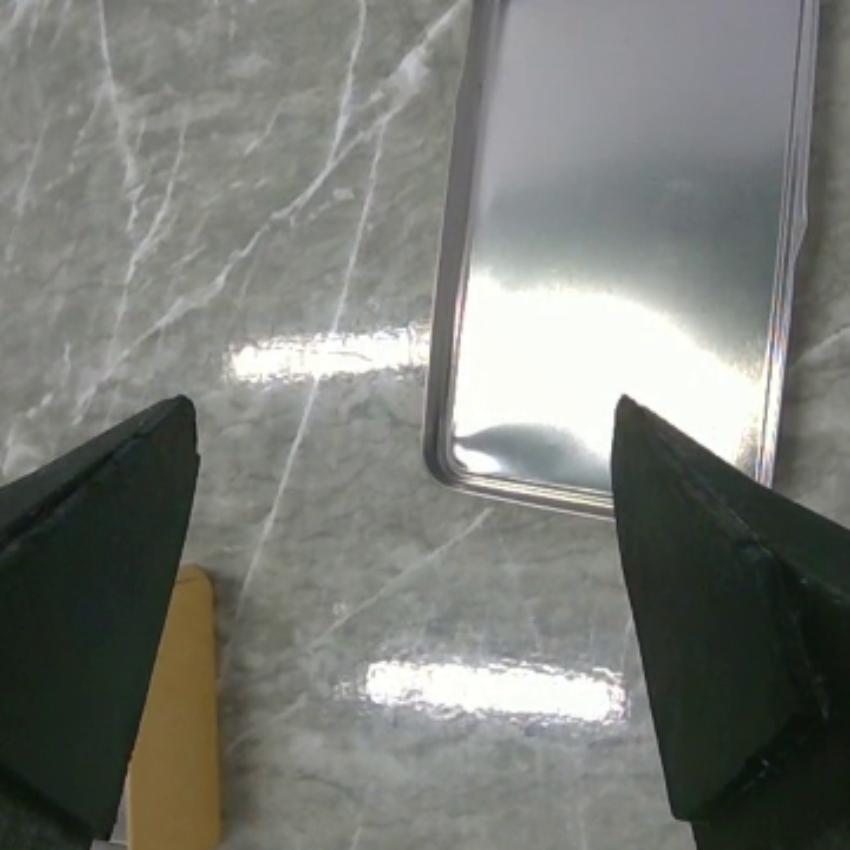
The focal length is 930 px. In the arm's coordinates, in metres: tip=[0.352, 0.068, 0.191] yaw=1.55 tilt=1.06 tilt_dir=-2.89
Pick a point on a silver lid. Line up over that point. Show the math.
Silver lid: at (626, 197)
Going straight down, the gripper lands at: (650, 425)
Gap right in the image ≈ -0.007 m
Gap up in the image ≈ 0.078 m
Image right, in the arm's axes = (cos(yaw), sin(yaw)) = (cos(1.55), sin(1.55)) = (0.021, 1.000)
Image up, in the arm's axes = (-sin(yaw), cos(yaw)) = (-1.000, 0.021)
Move = gap right × image right + gap up × image up = -0.007 × (0.021, 1.000) + 0.078 × (-1.000, 0.021) = (-0.078, -0.005) m
New position = tip + move = (0.352, 0.068) + (-0.078, -0.005) = (0.274, 0.063) m
Length of the move = √((-0.078)² + (-0.005)²) = 0.078 m
Lined up before moving (within 0.02 m)? 0.078 ≥ 0.02, so no
